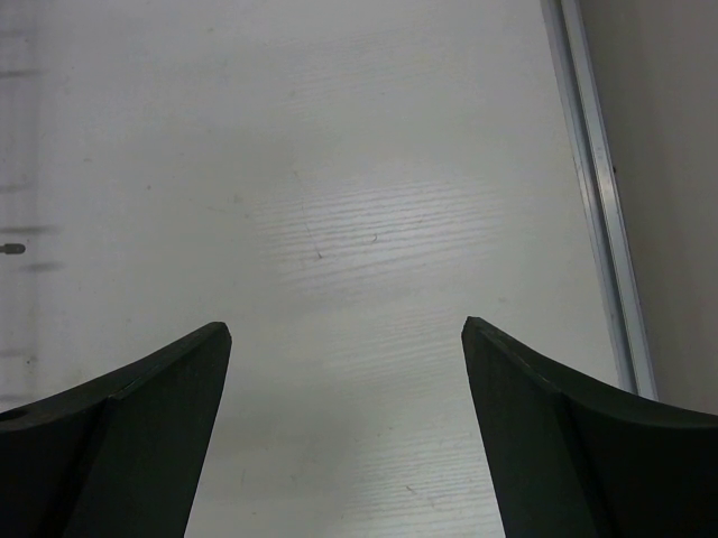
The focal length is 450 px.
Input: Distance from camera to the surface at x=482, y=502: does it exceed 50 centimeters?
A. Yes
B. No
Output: B.
